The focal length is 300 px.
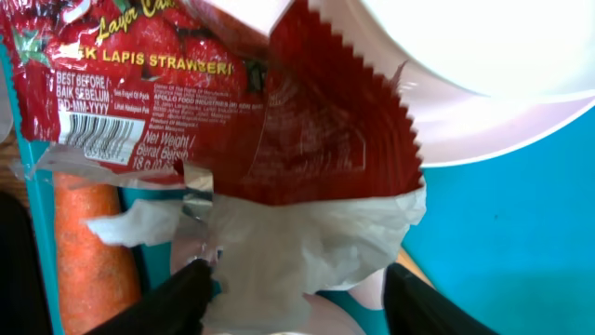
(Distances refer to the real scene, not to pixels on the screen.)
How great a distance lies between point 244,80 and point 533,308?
169mm

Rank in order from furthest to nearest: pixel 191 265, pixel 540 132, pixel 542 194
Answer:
pixel 542 194 > pixel 540 132 > pixel 191 265

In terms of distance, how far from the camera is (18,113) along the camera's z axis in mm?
114

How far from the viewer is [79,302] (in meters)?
0.115

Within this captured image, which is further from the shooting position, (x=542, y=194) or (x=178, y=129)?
(x=542, y=194)

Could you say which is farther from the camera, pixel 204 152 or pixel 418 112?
pixel 418 112

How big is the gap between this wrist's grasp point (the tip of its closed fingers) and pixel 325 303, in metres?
0.053

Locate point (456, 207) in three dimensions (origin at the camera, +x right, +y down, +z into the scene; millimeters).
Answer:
(71, 18, 135)

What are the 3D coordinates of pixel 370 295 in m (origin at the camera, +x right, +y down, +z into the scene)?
(0.032, 0.057, 0.135)

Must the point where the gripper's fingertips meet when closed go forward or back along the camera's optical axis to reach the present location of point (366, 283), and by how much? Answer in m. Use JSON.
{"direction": "forward", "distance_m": 0.037}

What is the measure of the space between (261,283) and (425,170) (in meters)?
0.087

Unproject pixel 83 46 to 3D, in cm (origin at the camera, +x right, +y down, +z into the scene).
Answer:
(-7.2, -4.0, 9.9)

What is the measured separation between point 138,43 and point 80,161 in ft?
0.148

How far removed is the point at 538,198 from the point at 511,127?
0.151ft

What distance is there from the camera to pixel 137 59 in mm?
101

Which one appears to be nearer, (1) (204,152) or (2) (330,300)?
(1) (204,152)

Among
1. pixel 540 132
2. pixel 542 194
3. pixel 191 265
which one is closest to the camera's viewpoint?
pixel 191 265

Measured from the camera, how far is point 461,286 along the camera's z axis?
142mm

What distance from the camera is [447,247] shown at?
13.8 cm

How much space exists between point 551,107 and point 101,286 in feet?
0.605

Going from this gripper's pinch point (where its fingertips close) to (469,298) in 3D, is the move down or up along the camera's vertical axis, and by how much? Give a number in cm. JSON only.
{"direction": "down", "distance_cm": 2.8}

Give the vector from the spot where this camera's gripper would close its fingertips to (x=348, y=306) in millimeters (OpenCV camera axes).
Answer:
(25, 32, 47)

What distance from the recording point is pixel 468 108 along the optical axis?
119 mm

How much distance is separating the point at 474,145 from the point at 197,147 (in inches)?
3.93

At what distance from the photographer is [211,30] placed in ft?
0.311

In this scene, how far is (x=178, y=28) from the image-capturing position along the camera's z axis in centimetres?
9.6

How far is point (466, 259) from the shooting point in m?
0.139
